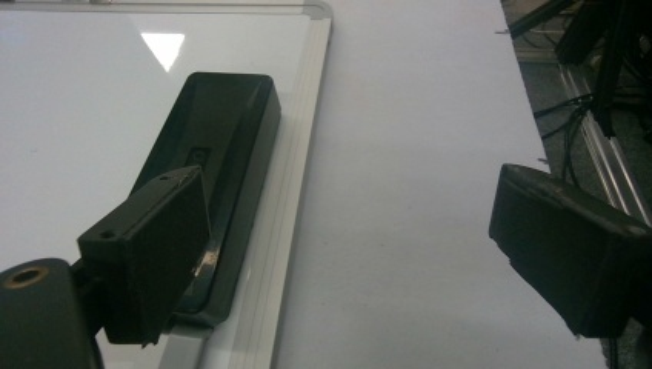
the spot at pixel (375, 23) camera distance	272 mm
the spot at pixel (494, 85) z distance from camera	228 mm
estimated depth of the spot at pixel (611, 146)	974 mm
